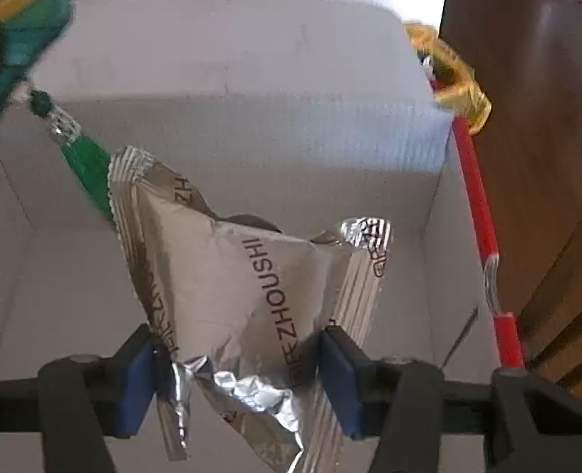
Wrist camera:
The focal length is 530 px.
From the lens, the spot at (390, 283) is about 32.7cm away.
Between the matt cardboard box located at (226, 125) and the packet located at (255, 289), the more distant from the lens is the matt cardboard box.
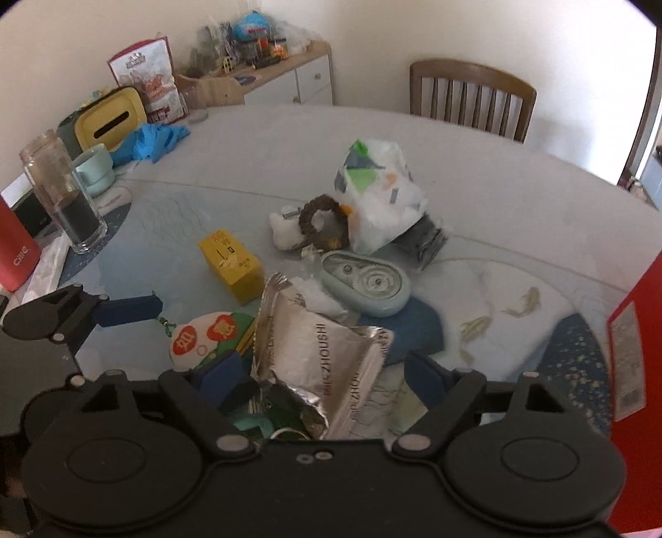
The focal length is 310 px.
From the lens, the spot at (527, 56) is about 66.8cm away.
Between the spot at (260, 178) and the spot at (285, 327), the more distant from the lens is the spot at (260, 178).
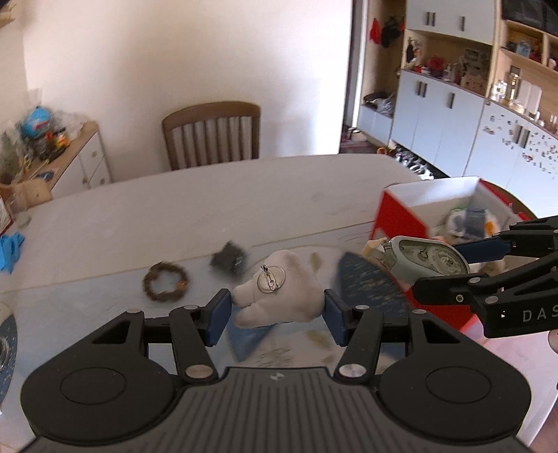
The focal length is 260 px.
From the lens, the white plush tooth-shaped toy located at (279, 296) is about 14.5cm away.
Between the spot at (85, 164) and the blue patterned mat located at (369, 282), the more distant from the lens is the spot at (85, 164).
